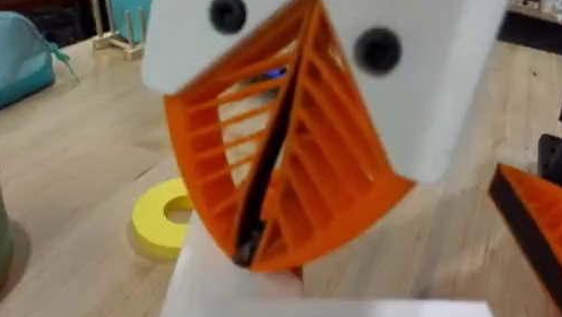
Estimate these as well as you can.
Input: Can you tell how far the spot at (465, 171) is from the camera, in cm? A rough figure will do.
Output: approximately 47cm
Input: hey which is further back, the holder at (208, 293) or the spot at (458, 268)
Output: the spot at (458, 268)
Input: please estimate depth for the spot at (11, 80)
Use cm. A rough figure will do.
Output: approximately 52cm
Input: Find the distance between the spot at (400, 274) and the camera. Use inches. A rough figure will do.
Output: approximately 14in
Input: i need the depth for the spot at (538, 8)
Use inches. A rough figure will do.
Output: approximately 58in
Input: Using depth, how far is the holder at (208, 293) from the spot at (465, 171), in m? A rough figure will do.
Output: approximately 0.42m
